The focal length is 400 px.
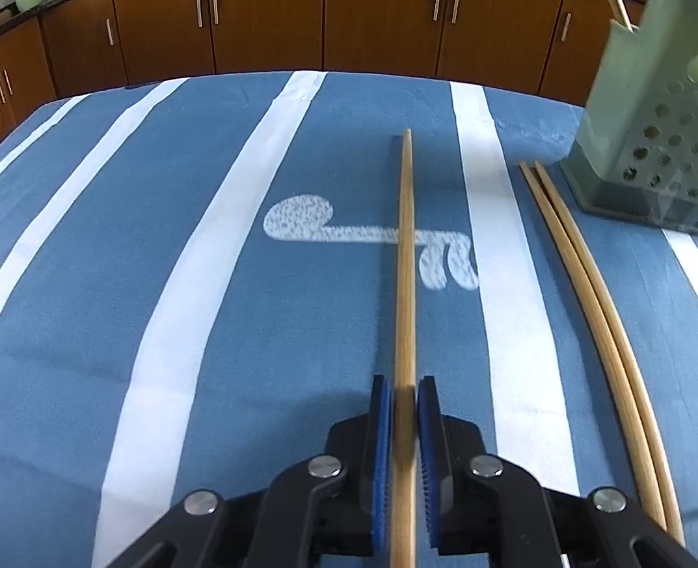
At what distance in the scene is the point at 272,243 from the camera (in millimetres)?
170

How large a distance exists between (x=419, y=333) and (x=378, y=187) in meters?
0.087

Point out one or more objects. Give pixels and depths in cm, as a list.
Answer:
- long wooden chopstick (404, 272): 15.4 cm
- green perforated utensil holder (691, 129): 13.4 cm

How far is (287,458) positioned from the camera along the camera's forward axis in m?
0.112

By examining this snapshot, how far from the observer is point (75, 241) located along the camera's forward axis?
17.4cm

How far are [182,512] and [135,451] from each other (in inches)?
2.51

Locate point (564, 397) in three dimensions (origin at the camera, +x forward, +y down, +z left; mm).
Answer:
(121, 40, -75)

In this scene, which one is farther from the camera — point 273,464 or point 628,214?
point 628,214

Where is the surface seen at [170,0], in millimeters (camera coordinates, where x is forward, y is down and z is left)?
(949, -893, 607)

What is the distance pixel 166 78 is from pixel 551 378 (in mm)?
1478

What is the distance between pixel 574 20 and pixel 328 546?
1.427 metres

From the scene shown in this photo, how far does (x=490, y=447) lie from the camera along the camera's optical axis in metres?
0.112

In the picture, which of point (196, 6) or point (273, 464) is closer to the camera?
point (273, 464)

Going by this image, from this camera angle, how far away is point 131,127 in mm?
248

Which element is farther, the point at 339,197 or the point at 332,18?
the point at 332,18

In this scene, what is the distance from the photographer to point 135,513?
0.097 metres

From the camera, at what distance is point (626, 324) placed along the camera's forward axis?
140 millimetres

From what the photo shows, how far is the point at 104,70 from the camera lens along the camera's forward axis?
3.658 ft
